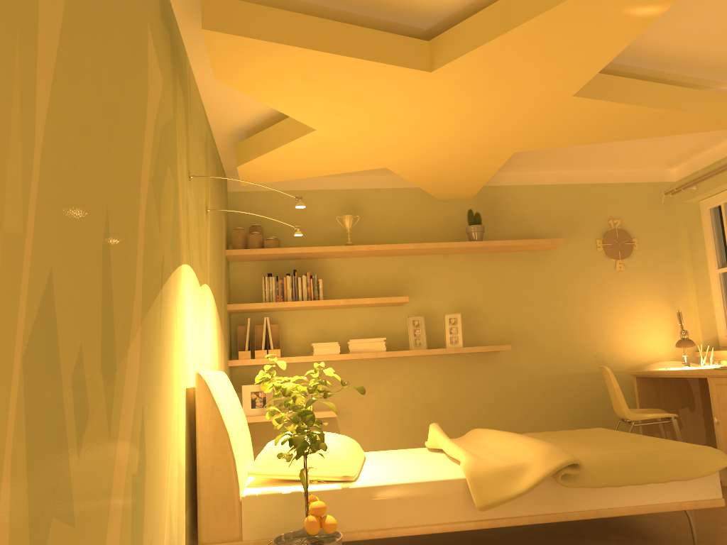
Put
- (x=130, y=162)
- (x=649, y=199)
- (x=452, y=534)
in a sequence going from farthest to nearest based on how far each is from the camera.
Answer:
(x=649, y=199), (x=452, y=534), (x=130, y=162)

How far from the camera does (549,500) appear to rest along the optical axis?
8.84ft

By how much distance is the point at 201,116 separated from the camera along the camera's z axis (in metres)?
3.50

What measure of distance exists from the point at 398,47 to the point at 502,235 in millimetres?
2694

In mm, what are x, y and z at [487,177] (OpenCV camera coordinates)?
(881, -674, 4478)

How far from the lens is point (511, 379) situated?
16.4ft

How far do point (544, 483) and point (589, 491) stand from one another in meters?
0.21

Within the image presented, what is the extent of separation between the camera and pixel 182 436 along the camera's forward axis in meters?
2.46

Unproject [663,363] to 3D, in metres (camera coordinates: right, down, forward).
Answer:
(2.46, 0.75, 5.16)

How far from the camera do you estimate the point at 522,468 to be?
8.78ft

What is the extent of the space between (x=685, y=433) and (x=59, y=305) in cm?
498

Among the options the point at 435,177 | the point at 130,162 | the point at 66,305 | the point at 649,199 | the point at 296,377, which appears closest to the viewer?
the point at 66,305

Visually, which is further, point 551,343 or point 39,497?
point 551,343

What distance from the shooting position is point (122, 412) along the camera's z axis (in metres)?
1.60

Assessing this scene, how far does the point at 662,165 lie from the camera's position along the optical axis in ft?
17.3

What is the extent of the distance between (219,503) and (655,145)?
13.2 feet

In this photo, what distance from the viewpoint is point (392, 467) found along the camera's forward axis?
3.04m

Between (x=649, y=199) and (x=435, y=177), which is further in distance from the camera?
(x=649, y=199)

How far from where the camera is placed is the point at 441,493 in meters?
2.64

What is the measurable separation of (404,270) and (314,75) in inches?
97.0

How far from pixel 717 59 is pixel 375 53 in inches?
78.5

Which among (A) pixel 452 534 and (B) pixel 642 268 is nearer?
(A) pixel 452 534

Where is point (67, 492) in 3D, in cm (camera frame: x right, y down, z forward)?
(-56, 42, 119)
